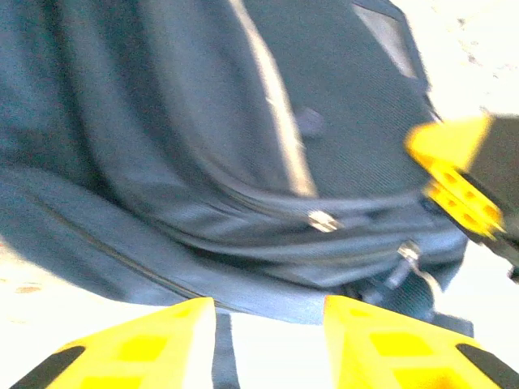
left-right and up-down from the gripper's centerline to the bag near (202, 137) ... Left 2.9 cm / up 3.5 cm.
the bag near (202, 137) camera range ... 13.8 cm.
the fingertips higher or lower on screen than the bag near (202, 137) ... Lower.
